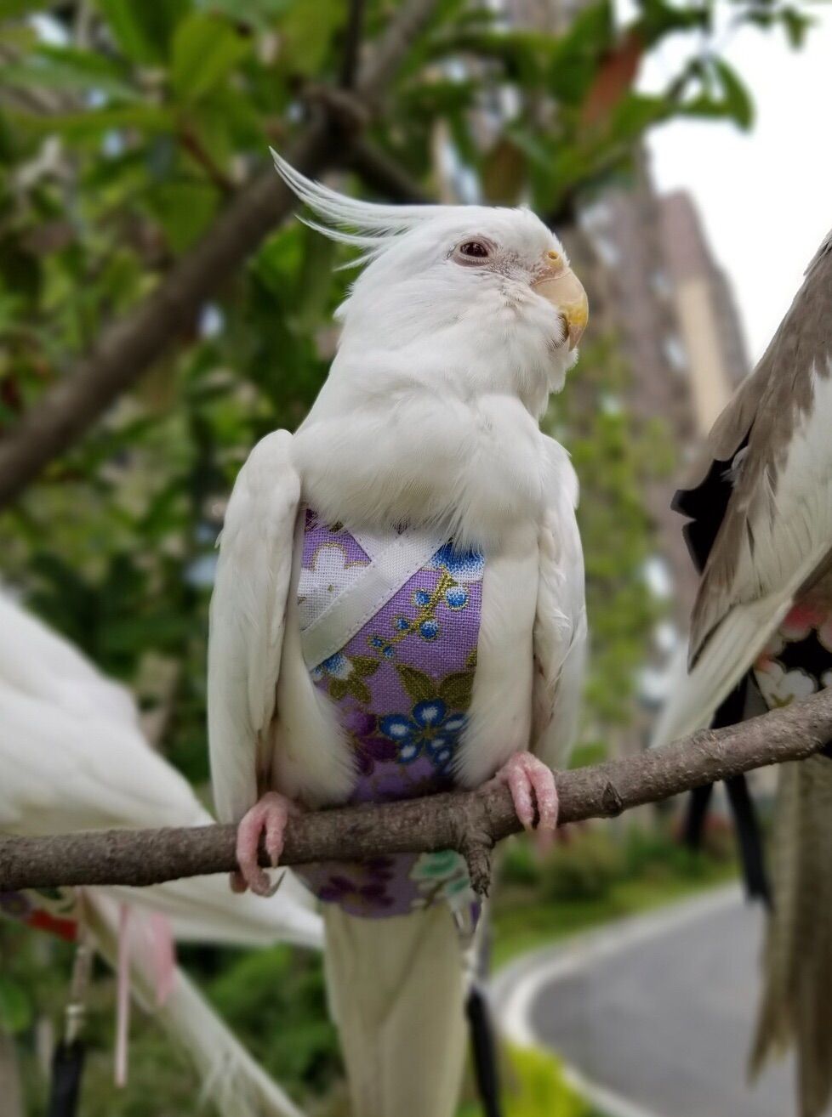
From the camera's viewpoint, the farther of the spot at (128,27) and the purple floral fabric harness is the spot at (128,27).
The depth at the pink ribbon is 38 cm.
From the viewpoint of this photo, the spot at (276,847) is 28 cm away.
